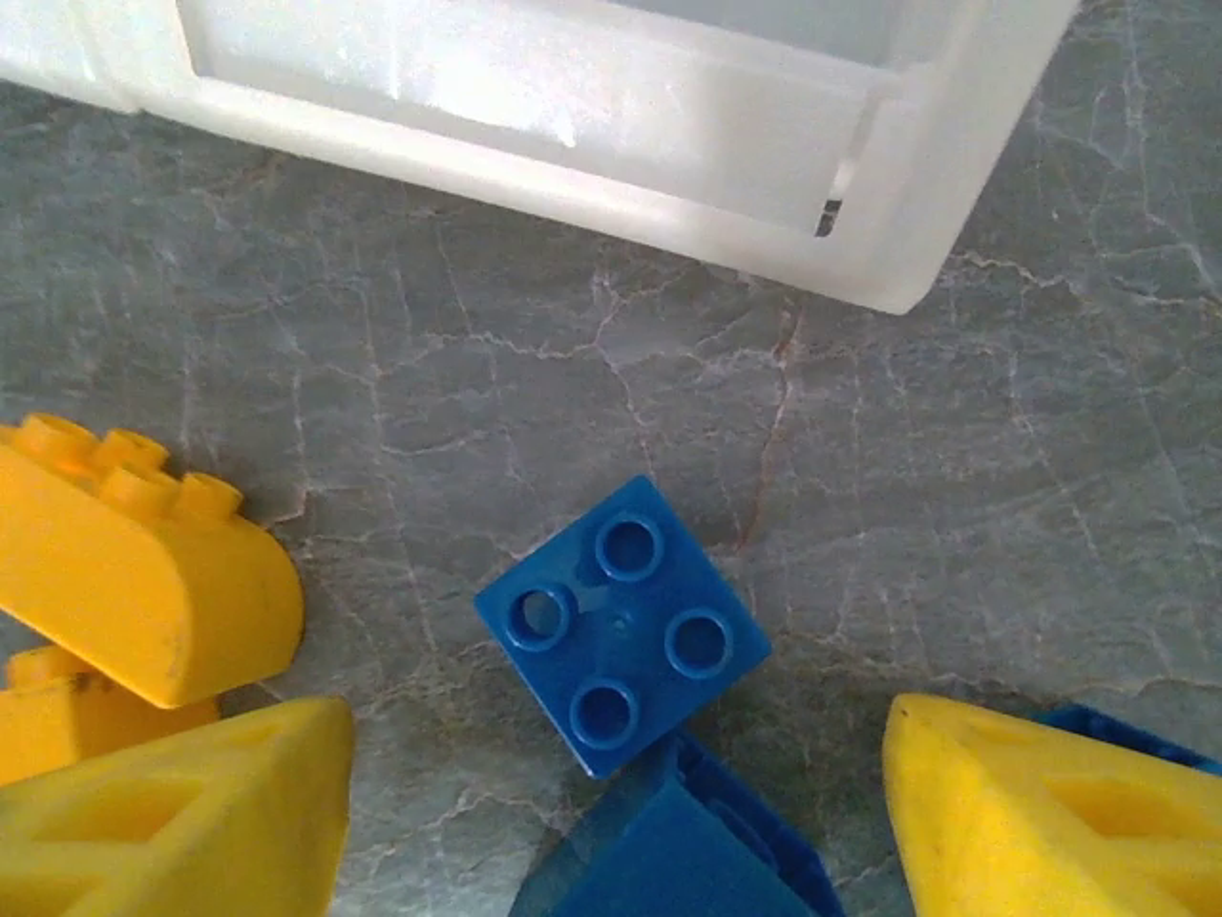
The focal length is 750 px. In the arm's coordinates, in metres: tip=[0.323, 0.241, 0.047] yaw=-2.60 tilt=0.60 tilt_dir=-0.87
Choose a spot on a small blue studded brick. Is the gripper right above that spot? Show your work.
Small blue studded brick: at (619, 648)
Where the gripper would land: (628, 717)
Error right in the image ≈ -0.002 m
Error up in the image ≈ 0.009 m
Image right, in the arm's axes = (cos(yaw), sin(yaw)) = (cos(-2.60), sin(-2.60)) = (-0.857, -0.516)
Image up, in the arm's axes = (-sin(yaw), cos(yaw)) = (0.516, -0.857)
Move = error right × image right + error up × image up = -0.002 × (-0.857, -0.516) + 0.009 × (0.516, -0.857) = (0.006, -0.007) m
Target = tip + move = (0.323, 0.241) + (0.006, -0.007) = (0.329, 0.234) m
Length of the move = √(0.006² + (-0.007)²) = 0.009 m
Lined up (within 0.02 m)? 0.009 < 0.02, so yes
